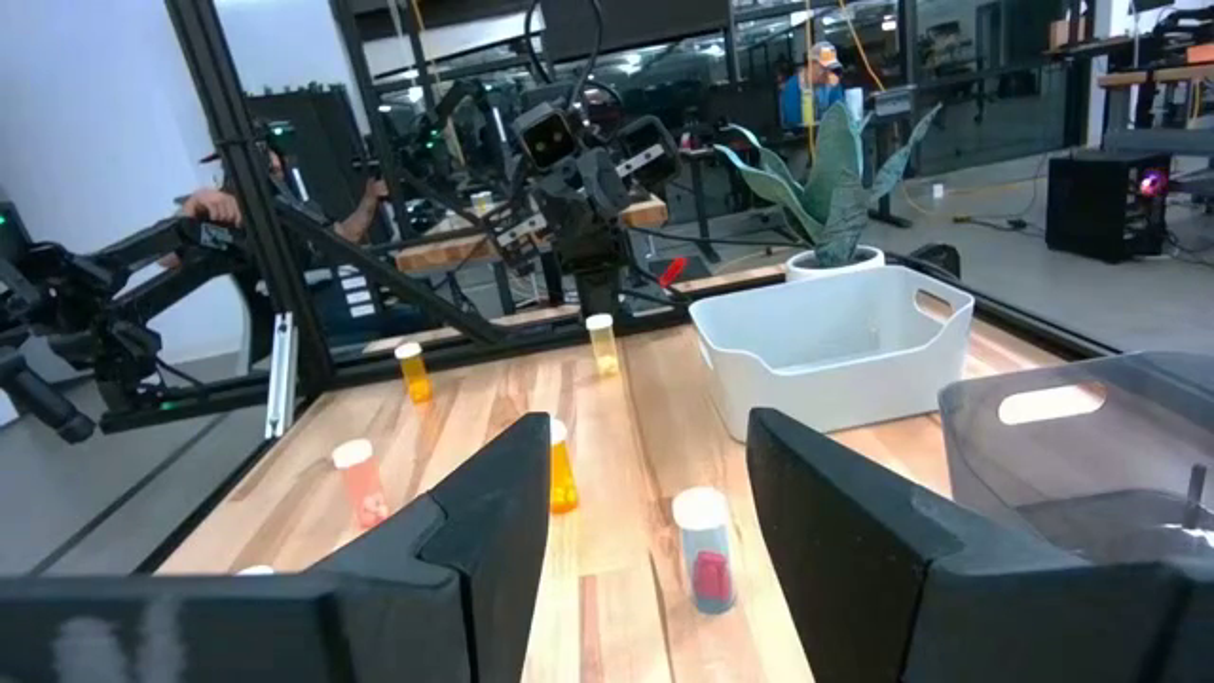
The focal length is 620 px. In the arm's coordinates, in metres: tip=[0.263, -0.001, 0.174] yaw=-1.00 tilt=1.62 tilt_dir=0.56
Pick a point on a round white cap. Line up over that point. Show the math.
Round white cap: at (702, 509)
Where the gripper would land: below the image
Offset right in the image ≈ 0.018 m
Offset up in the image ≈ 0.171 m
Image right, in the arm's axes = (cos(yaw), sin(yaw)) = (cos(-1.00), sin(-1.00)) = (0.540, -0.841)
Image up, in the arm's axes = (-sin(yaw), cos(yaw)) = (0.841, 0.540)
Move = offset right × image right + offset up × image up = 0.018 × (0.540, -0.841) + 0.171 × (0.841, 0.540) = (0.154, 0.077) m
New position = tip + move = (0.263, -0.001) + (0.154, 0.077) = (0.417, 0.076) m
Length of the move = √(0.154² + 0.077²) = 0.172 m
Lined up already (within 0.02 m)? 0.172 ≥ 0.02, so no
